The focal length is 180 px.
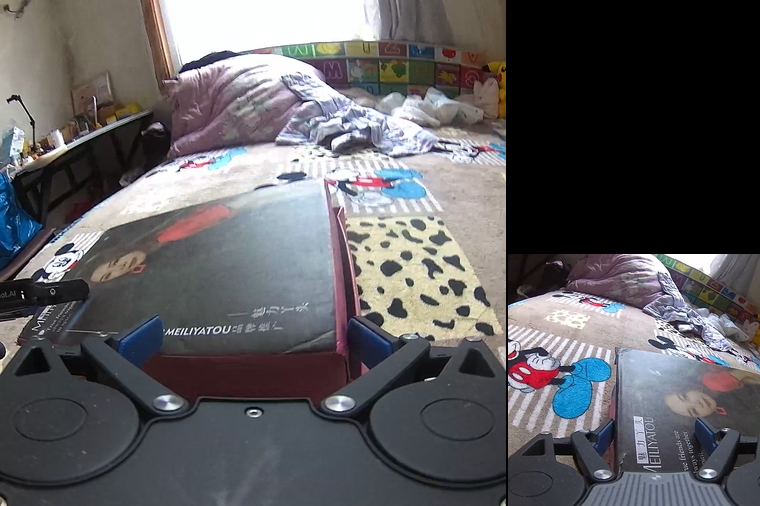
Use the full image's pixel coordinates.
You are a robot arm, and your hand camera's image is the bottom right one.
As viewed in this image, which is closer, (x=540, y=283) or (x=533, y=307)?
(x=533, y=307)

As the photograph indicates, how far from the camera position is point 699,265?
50.59 inches

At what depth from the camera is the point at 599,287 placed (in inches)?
34.48

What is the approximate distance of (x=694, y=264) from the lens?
4.224 ft

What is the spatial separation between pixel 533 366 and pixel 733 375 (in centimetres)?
35.0

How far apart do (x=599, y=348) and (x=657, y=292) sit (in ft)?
2.41

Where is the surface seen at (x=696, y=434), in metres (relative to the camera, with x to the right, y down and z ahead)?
(0.047, 0.041, 0.125)

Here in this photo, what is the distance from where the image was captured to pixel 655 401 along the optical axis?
0.16 meters

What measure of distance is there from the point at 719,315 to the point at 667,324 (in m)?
1.03

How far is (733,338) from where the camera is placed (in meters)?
1.28

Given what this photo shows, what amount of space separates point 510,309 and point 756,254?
6.430 feet

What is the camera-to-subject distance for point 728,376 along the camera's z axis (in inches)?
8.92

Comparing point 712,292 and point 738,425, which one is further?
point 712,292

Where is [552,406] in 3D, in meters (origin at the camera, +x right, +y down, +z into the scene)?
(-0.128, 0.040, 0.256)

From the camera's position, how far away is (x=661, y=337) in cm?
67.5

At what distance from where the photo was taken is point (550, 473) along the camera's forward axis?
0.06m

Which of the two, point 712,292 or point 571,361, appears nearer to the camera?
point 571,361

